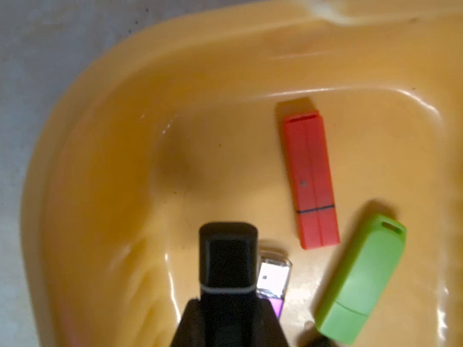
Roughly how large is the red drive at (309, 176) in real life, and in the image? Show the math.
Physical span ≈ 5.6 cm
Opposite edges: (301, 114), (319, 246)
Span in pixels = √((319 - 301)² + (246 - 114)²) = 133 px
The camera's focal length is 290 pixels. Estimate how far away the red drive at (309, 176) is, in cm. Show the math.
Depth = focal length × physical span / span in pixels = 290 × 5.6 / 133 = 12.2 cm
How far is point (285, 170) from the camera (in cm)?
13.2
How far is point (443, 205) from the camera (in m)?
0.136
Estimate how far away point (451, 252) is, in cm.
13.8
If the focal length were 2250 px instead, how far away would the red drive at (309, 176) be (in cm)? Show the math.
Depth = focal length × physical span / span in pixels = 2250 × 5.6 / 133 = 94.7 cm
